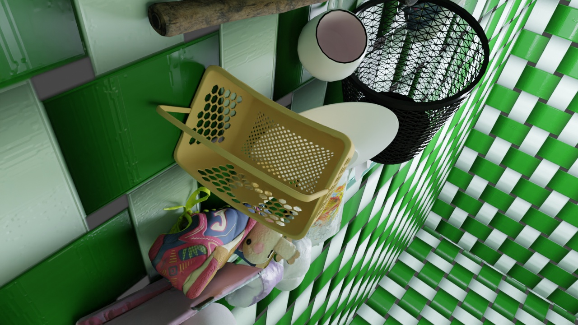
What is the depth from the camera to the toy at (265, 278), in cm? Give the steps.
Edges: (230, 305), (310, 240)
Actual size parallel to the image plane ≈ 21.3 cm
Size in the image = sqrt((310 - 230)^2 + (305 - 240)^2) = 103 px
Focal length ≈ 410 px
Depth = focal length * actual size / size in the image = 410 * 21.3 / 103 = 84.8 cm
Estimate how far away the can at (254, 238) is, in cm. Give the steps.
Edges: (267, 227), (249, 265)
Actual size parallel to the image plane ≈ 7.5 cm
Size in the image = sqrt((267 - 249)^2 + (265 - 227)^2) = 42 px
Depth = focal length * actual size / size in the image = 410 * 7.5 / 42 = 73.2 cm
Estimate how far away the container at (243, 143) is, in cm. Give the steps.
Edges: (156, 106), (328, 201)
Actual size parallel to the image plane ≈ 21.3 cm
Size in the image = sqrt((328 - 156)^2 + (201 - 106)^2) = 196 px
Depth = focal length * actual size / size in the image = 410 * 21.3 / 196 = 44.6 cm
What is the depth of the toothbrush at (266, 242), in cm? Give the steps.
Edges: (244, 237), (293, 262)
Actual size parallel to the image plane ≈ 10.7 cm
Size in the image = sqrt((293 - 244)^2 + (262 - 237)^2) = 55 px
Depth = focal length * actual size / size in the image = 410 * 10.7 / 55 = 79.8 cm
